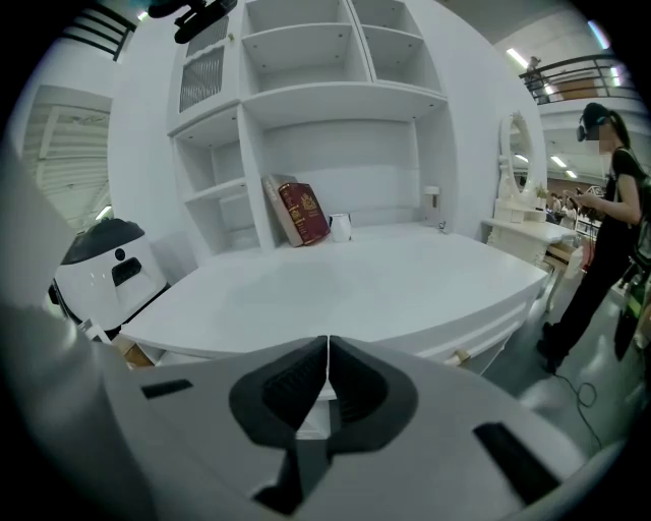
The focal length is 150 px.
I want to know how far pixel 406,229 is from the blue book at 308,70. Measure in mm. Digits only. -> not in frame
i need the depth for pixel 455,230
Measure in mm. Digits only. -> 507
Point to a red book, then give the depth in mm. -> 302,212, 530 millimetres
